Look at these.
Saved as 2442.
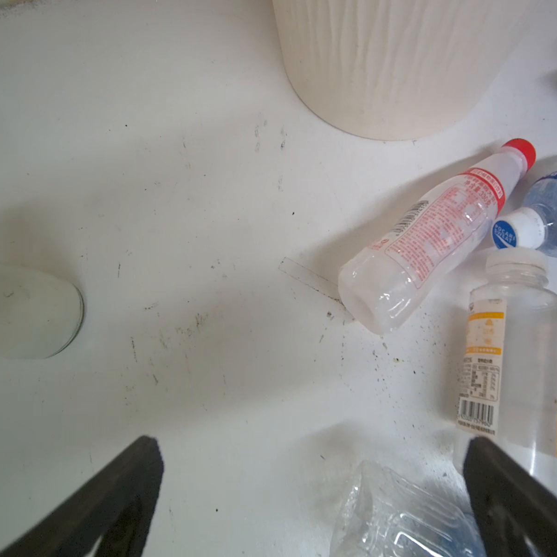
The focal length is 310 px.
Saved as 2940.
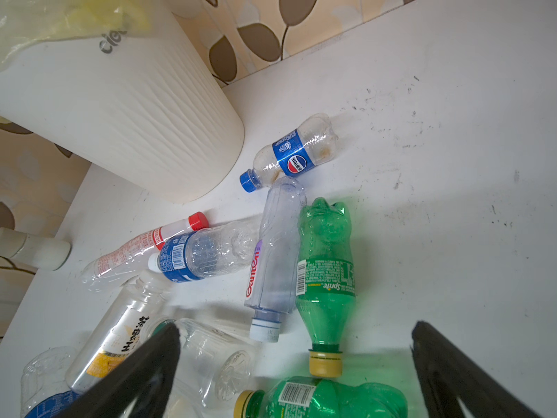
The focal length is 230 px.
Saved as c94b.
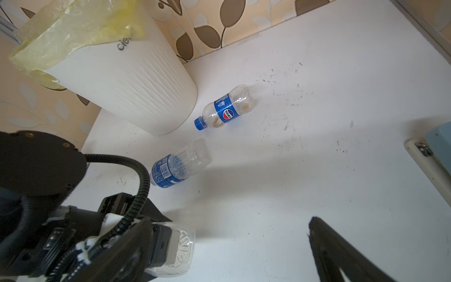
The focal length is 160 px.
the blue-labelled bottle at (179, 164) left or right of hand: left
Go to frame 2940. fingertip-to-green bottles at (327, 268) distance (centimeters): 13.3
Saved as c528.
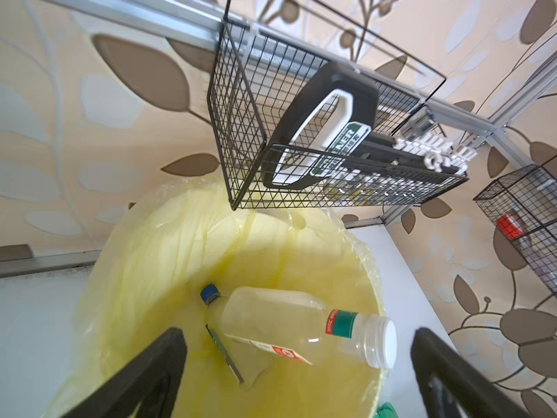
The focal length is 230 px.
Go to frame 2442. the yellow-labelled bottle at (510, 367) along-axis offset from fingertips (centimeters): 8.9
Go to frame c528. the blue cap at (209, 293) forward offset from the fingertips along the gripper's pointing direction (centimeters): 26.5
